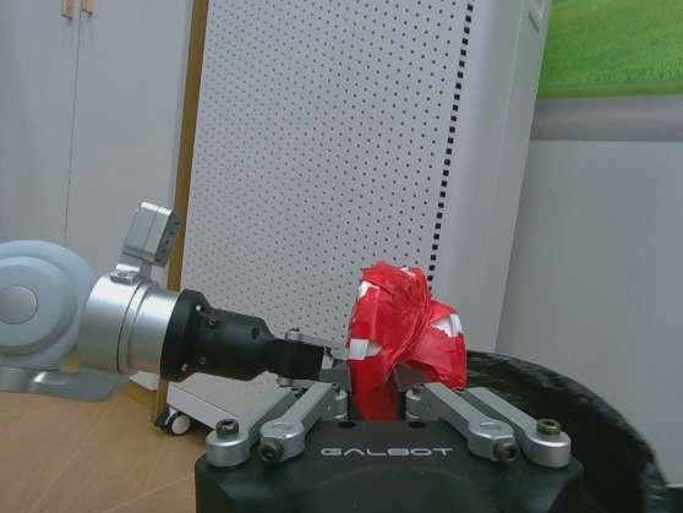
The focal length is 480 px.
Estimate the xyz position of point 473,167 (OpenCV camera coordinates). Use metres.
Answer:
(0.176, -0.119, 0.641)

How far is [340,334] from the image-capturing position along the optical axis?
2.380ft

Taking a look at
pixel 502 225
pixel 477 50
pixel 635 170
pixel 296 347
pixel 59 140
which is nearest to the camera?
pixel 296 347

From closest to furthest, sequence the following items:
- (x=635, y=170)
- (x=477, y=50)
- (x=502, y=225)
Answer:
(x=477, y=50)
(x=502, y=225)
(x=635, y=170)

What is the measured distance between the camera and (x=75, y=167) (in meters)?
1.129

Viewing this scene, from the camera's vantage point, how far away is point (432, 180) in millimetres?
648

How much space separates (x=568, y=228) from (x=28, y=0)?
141.4cm

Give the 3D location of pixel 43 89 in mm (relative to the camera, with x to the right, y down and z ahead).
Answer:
(-742, -415, 1206)

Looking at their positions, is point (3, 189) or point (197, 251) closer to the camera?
point (197, 251)

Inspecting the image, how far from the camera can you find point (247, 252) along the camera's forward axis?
844 millimetres

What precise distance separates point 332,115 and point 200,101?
1.031 ft

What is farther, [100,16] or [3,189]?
[3,189]

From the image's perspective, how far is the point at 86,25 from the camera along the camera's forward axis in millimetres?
1103

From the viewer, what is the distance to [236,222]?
0.858 m

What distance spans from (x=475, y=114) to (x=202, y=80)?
1.754ft

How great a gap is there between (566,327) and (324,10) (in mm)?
742

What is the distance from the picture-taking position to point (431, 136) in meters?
0.648

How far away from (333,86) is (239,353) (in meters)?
0.523

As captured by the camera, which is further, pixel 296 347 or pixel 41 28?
pixel 41 28

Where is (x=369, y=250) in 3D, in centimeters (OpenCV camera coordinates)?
(4.0, -0.8, 69.9)

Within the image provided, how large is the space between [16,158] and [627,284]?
1.498 m

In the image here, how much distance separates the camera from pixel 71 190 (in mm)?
1140

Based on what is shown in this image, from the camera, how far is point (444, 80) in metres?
0.638
